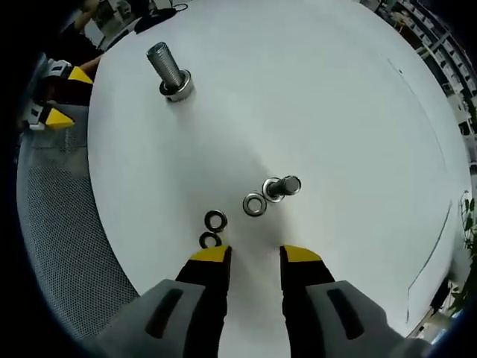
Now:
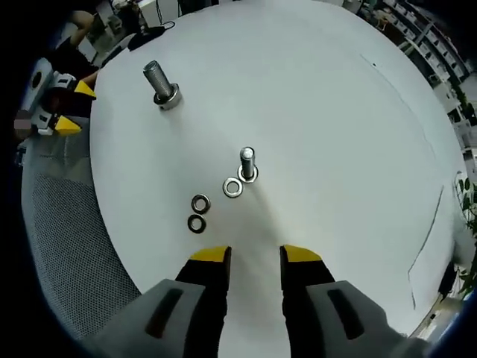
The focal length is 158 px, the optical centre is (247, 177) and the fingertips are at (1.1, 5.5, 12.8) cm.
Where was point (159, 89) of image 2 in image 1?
[167, 76]
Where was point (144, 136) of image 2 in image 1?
[147, 132]
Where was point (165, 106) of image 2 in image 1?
[173, 97]
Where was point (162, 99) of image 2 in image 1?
[170, 89]
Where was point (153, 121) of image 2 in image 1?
[159, 114]
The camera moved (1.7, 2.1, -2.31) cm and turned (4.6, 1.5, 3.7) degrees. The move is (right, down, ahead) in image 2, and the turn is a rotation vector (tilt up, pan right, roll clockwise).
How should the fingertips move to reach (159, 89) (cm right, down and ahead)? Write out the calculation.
In image 1: (167, 76)
Lens distortion: too large to triangulate
Depth ≈ 14.0 cm
Right of the camera ≈ -10.1 cm
Down from the camera ≈ -10.3 cm
From the fingertips = (right, down, depth) - fingertips = (-10.1, -10.3, 14.0) - (1.1, 5.5, 12.8) = (-11.2, -15.8, 1.2) cm
Would closing now pinch that exact spot? no
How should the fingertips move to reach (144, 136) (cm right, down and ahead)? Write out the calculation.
In image 1: (147, 132)
Lens distortion: too large to triangulate
Depth ≈ 16.3 cm
Right of the camera ≈ -13.0 cm
Down from the camera ≈ -5.2 cm
From the fingertips = (right, down, depth) - fingertips = (-13.0, -5.2, 16.3) - (1.1, 5.5, 12.8) = (-14.1, -10.7, 3.5) cm
Would closing now pinch that exact spot? no
